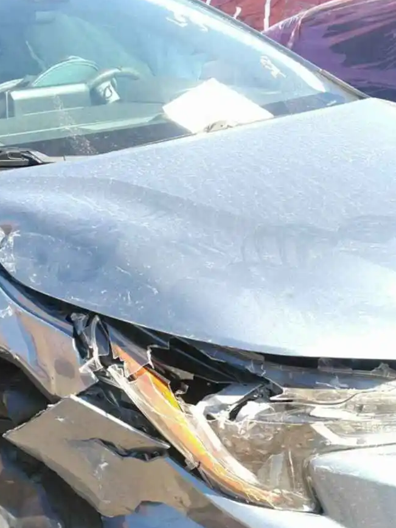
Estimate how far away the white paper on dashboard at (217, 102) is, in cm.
267.8
